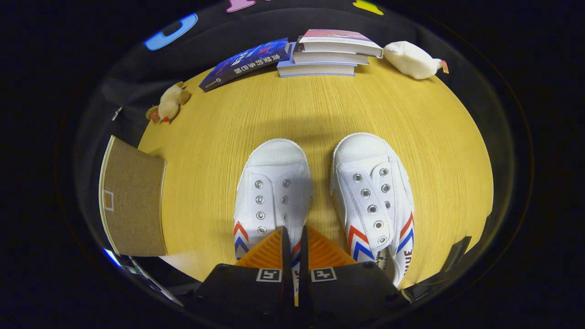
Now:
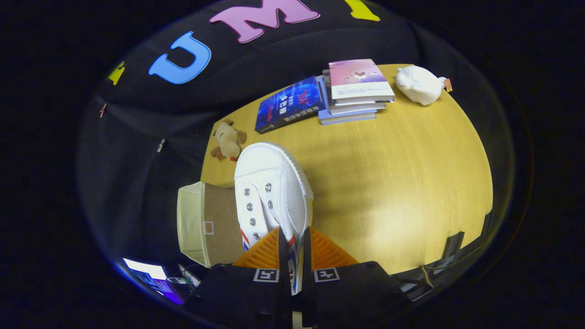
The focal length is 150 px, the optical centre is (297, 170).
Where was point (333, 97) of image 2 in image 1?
[301, 41]
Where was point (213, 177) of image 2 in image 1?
[146, 143]
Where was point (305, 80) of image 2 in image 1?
[275, 40]
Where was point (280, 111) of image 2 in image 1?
[233, 63]
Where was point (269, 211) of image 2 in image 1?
moved
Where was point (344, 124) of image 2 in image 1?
[309, 78]
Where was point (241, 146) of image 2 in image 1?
[180, 108]
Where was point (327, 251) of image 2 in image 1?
on the gripper
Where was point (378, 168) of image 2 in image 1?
[355, 129]
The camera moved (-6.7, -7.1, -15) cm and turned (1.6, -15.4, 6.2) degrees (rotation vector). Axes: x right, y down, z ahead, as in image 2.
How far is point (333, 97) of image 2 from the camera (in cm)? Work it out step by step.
In image 1: (301, 41)
Lens distortion: too large to triangulate
Depth by eye ≈ 33.5 cm
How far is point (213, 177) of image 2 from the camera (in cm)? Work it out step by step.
In image 1: (146, 143)
Lens distortion: too large to triangulate
Depth by eye ≈ 61.4 cm
